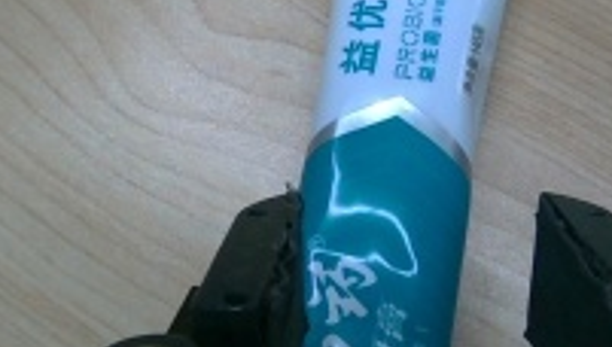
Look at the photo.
The camera sees pixel (214, 241) at a depth of 0.147 meters.
The camera sees the toothpaste tube at (400, 144) at a depth of 0.129 meters.
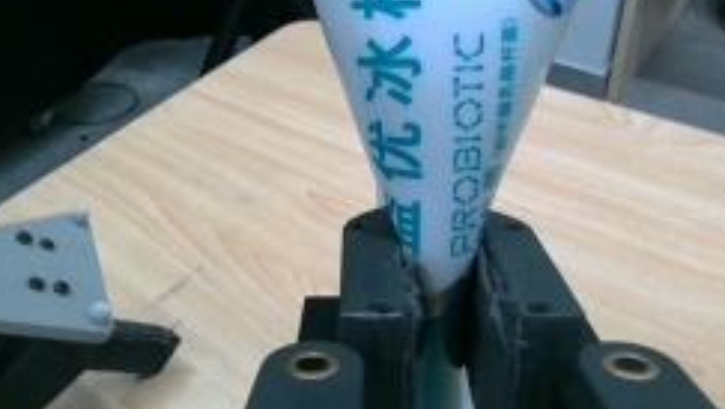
The camera sees the white toothpaste tube at (446, 10) at a depth of 0.066 meters.
The camera sees pixel (114, 31) at a depth of 1.524 meters.
